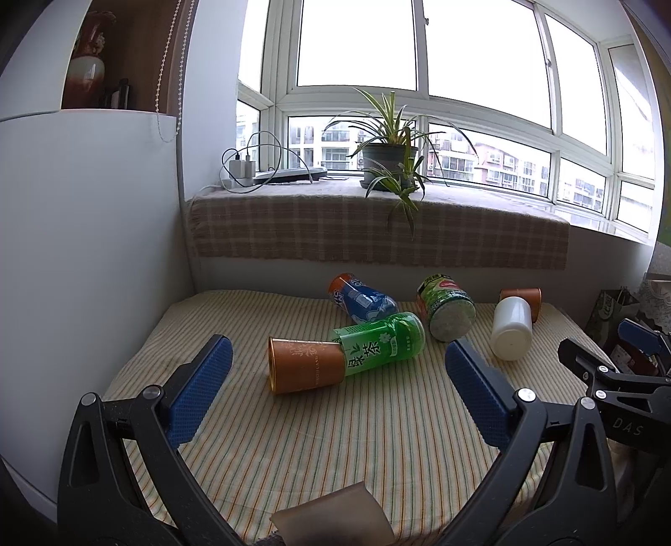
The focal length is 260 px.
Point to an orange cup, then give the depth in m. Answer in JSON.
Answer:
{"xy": [304, 364], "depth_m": 0.273}

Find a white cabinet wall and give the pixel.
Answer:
[84, 252]

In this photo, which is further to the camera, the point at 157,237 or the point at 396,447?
the point at 157,237

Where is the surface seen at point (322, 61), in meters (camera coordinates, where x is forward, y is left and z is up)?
(0.972, 0.061, 1.000)

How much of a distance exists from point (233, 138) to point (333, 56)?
0.745 meters

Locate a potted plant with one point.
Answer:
[392,162]

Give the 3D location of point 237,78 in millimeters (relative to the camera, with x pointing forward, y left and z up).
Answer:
(627, 314, 606)

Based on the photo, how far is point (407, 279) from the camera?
541 millimetres

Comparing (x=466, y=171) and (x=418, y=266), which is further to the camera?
(x=466, y=171)

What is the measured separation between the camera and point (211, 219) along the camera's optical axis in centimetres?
51.6

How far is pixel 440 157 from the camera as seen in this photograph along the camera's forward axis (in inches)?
45.82

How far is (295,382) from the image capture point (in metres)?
0.267

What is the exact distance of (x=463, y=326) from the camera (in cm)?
37.4

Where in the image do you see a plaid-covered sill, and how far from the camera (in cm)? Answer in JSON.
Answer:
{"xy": [378, 227], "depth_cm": 50.3}

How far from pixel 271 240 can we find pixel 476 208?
0.435 meters

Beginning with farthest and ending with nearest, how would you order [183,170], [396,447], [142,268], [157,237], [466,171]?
1. [466,171]
2. [183,170]
3. [157,237]
4. [142,268]
5. [396,447]

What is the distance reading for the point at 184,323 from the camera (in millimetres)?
409

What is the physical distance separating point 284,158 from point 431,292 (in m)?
1.047

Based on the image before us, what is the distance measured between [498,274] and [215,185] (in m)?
0.763

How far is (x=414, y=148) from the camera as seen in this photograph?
0.575 meters

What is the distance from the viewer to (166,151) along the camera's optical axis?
427mm

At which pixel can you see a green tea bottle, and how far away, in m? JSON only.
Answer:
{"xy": [380, 340], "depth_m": 0.316}

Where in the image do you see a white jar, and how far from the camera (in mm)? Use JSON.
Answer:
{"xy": [511, 328], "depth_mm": 313}
